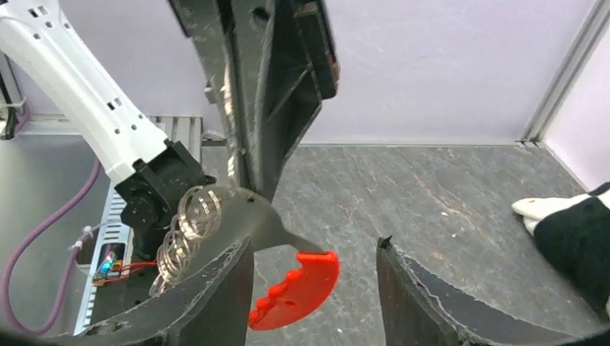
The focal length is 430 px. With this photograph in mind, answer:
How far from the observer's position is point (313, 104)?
0.779 feet

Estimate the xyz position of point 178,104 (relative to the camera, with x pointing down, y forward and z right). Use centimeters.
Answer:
(-12.2, 78.8, -22.7)

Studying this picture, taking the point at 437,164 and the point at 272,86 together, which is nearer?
the point at 272,86

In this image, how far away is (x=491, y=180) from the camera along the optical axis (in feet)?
2.514

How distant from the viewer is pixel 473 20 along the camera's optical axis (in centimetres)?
76.3

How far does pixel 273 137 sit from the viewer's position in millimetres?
204

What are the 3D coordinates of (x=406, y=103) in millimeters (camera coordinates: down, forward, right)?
(-139, 855, 204)

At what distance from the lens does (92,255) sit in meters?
0.535

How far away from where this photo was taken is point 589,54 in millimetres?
812

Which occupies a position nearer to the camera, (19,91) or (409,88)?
(19,91)

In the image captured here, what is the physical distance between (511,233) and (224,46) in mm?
615

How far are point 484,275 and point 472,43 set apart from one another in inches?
17.34

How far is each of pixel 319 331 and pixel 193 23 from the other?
394 mm

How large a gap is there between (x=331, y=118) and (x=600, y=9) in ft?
1.725

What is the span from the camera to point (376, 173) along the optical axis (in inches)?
29.20

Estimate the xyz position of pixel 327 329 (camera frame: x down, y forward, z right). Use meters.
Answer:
(0.186, 0.493, 0.027)

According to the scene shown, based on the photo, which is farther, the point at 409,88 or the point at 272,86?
the point at 409,88

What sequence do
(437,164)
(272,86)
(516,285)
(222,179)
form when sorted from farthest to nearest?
(437,164), (222,179), (516,285), (272,86)

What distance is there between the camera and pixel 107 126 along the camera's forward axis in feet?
1.431

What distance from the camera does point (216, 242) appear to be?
184mm

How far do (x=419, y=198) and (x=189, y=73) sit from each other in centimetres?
44.6

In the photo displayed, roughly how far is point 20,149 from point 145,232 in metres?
0.338

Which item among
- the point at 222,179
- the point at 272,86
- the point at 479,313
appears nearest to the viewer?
the point at 479,313
